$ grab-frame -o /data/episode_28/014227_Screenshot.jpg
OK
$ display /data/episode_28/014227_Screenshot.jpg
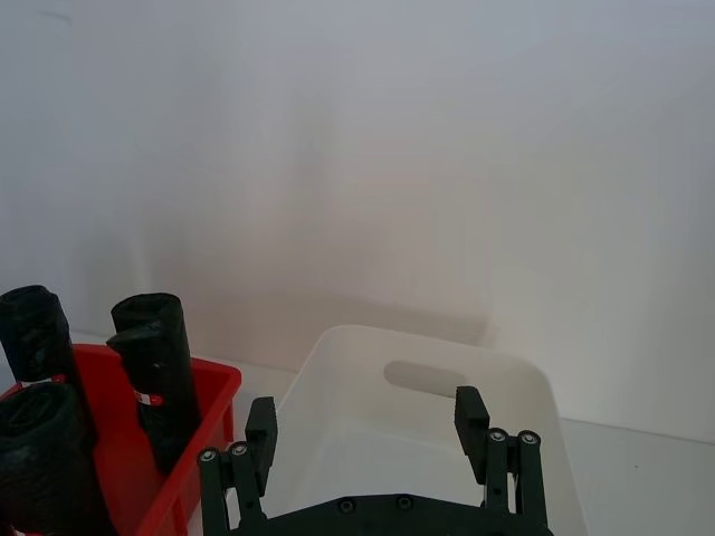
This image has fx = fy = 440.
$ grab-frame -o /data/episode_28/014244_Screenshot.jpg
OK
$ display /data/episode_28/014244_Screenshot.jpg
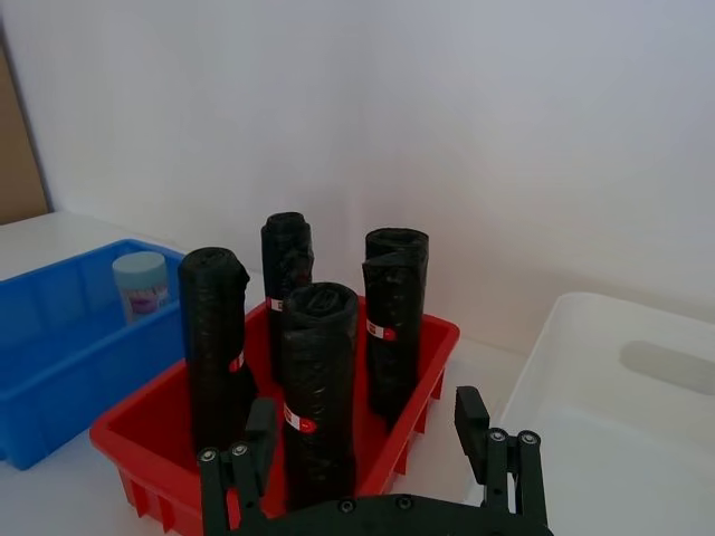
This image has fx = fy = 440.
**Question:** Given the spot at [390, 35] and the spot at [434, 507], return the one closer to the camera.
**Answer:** The spot at [434, 507]

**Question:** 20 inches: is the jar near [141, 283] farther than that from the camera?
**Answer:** No

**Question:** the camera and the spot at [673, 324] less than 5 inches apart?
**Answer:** No

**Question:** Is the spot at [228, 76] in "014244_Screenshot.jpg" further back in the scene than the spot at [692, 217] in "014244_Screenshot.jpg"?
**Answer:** Yes

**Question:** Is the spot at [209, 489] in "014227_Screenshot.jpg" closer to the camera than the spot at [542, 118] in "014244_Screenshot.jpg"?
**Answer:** Yes

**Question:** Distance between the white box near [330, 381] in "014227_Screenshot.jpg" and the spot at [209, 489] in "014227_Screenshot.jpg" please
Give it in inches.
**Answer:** About 11.0 inches

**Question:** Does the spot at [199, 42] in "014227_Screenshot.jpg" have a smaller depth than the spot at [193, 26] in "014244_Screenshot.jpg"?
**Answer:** Yes

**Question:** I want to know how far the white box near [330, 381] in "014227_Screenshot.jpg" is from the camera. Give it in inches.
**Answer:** About 15.9 inches

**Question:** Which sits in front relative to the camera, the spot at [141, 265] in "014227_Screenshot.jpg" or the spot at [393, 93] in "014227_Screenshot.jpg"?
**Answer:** The spot at [393, 93] in "014227_Screenshot.jpg"

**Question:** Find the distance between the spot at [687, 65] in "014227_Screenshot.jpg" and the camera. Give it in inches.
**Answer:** About 12.2 inches

